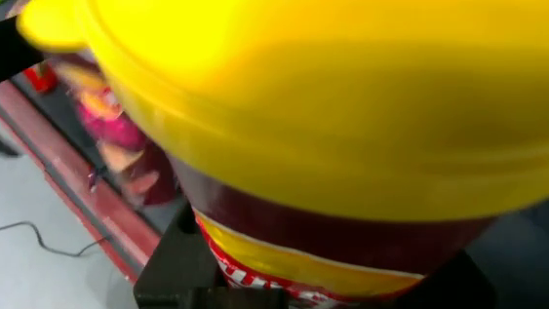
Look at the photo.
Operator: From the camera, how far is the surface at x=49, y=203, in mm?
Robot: 1271mm or so.
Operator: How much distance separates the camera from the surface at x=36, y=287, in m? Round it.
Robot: About 1.13m.
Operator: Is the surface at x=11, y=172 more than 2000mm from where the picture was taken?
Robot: nope
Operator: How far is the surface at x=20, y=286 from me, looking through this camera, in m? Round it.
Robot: 1.13m, roughly.
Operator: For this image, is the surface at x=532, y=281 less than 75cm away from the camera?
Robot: yep
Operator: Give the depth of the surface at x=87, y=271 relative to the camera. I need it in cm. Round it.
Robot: Roughly 116cm from the viewpoint.
